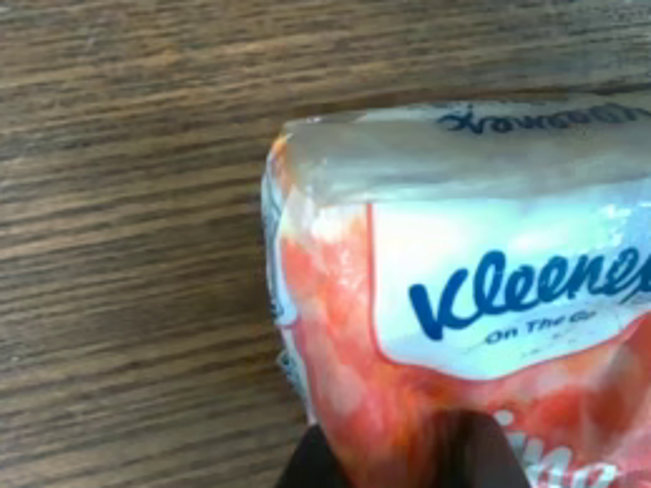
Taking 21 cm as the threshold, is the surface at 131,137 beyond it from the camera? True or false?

false

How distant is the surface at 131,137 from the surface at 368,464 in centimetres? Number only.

4.2

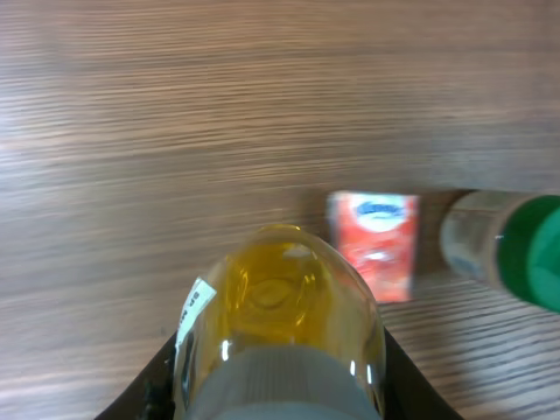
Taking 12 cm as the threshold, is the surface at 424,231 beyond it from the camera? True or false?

true

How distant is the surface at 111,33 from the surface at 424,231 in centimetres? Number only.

24.8

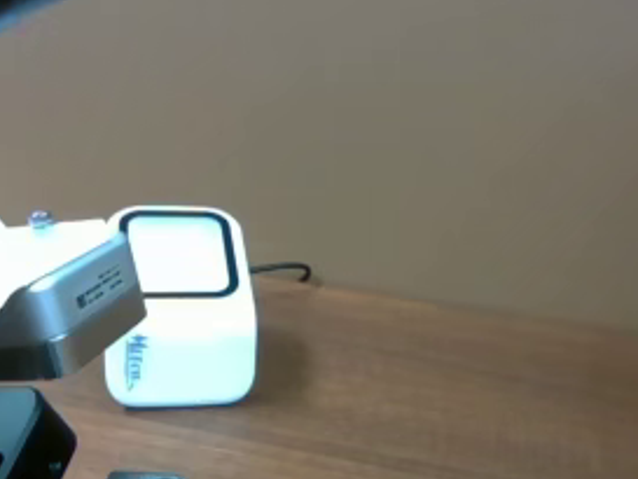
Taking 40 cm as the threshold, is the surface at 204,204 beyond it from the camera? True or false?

true

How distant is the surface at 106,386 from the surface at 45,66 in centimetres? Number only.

29.3

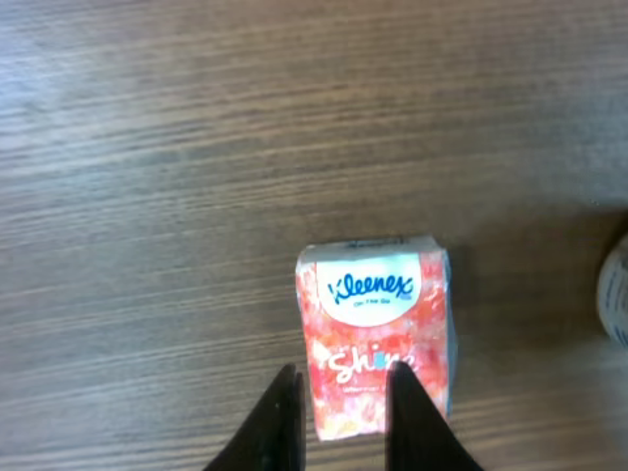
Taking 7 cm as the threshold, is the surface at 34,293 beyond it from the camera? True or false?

true

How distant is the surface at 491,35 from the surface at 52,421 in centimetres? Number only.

24.4

